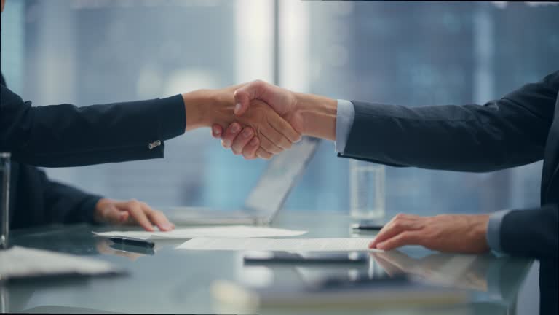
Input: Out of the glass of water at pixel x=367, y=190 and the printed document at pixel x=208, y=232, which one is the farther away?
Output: the glass of water
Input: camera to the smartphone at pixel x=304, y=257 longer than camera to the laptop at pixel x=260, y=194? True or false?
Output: false
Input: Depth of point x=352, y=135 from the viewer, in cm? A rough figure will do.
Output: 128cm
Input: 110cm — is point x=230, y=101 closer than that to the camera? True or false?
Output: false
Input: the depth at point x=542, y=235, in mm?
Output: 971mm
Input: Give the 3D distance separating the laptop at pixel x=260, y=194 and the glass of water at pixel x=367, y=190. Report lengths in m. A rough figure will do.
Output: 0.20m
